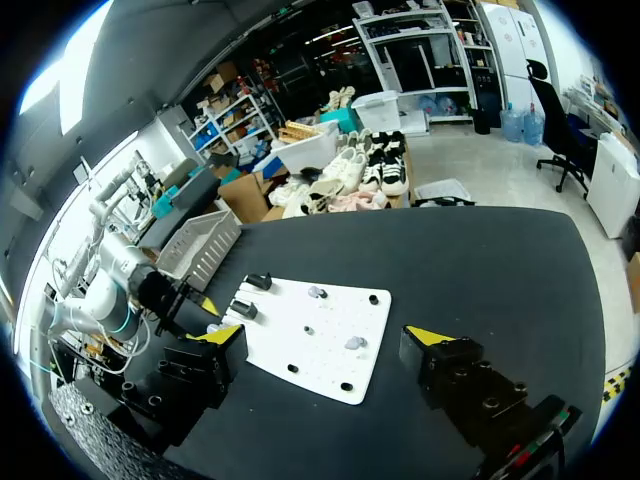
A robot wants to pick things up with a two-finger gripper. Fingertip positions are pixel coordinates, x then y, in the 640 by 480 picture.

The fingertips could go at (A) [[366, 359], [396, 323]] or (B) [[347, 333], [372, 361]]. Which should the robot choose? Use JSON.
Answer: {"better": "B", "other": "slips"}

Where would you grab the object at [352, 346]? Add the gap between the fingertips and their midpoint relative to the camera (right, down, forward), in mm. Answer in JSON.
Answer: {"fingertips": [[343, 364], [373, 329]], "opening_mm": 57, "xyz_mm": [42, 117, 236]}

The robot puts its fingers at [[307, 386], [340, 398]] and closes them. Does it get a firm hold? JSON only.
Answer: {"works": false, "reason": "misses"}

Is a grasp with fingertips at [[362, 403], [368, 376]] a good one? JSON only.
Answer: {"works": false, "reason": "misses"}

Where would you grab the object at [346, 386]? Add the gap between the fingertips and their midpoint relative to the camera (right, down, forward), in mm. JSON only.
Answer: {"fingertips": [[345, 399], [351, 374]], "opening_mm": 32, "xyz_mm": [28, 161, 211]}

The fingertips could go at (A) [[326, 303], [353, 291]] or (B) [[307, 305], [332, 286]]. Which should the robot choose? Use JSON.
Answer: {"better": "B", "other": "finger_hits_object"}

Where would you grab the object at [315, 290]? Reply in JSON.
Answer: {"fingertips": [[305, 304], [336, 289]]}

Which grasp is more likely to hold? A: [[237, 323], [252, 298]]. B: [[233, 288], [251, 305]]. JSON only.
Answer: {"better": "A", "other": "finger_hits_object"}

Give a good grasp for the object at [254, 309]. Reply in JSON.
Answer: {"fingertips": [[232, 312], [266, 311]]}

